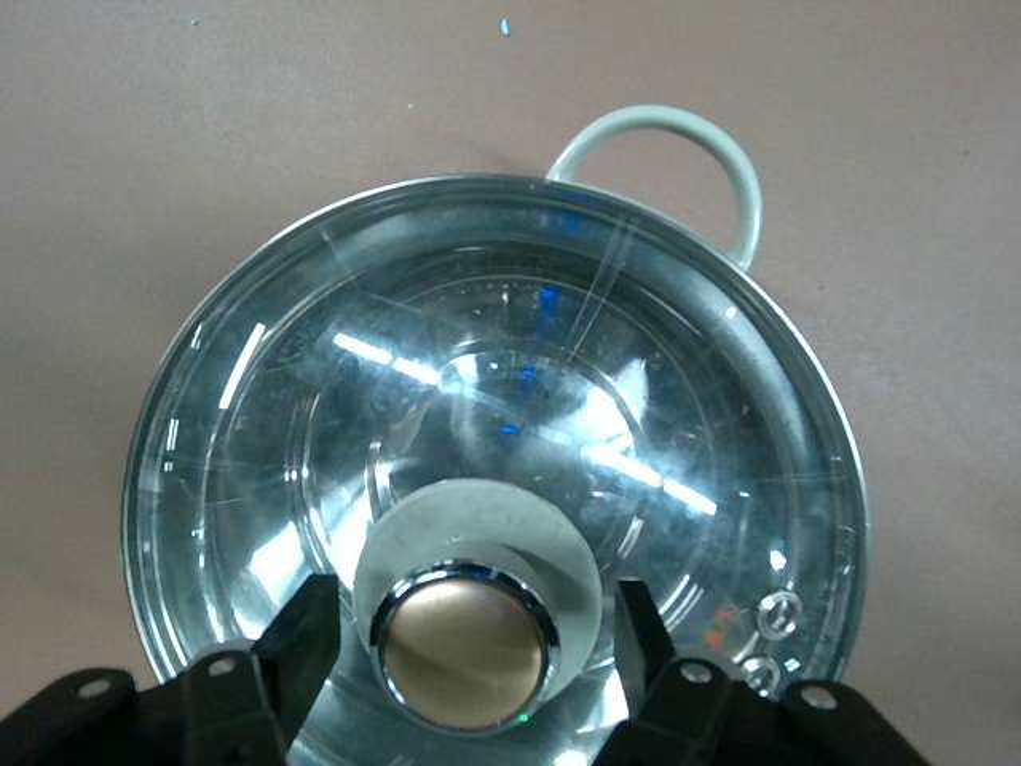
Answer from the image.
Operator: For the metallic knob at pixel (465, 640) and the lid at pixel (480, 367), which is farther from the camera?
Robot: lid
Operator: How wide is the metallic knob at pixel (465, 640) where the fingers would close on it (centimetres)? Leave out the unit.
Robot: 5.9
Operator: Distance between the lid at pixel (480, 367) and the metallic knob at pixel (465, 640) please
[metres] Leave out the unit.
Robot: 0.124
